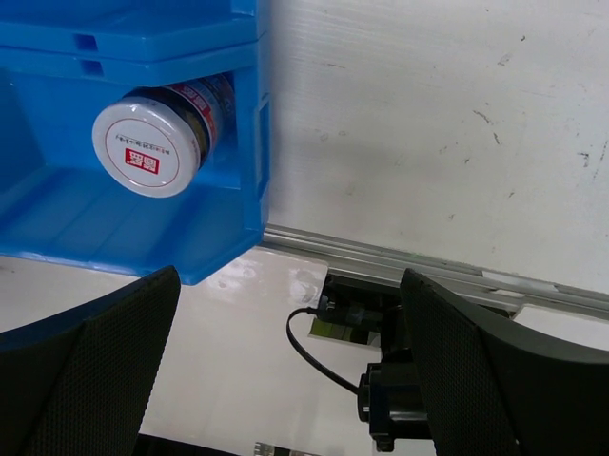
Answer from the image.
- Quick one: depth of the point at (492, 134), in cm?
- 28.0cm.
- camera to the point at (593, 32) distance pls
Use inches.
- I'd say 9.1in.
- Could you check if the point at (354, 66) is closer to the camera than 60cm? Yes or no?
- yes
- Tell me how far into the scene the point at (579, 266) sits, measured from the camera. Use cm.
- About 34.6cm from the camera.
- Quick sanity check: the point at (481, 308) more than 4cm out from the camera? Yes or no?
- yes
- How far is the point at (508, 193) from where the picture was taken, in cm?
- It's about 30.9cm away.
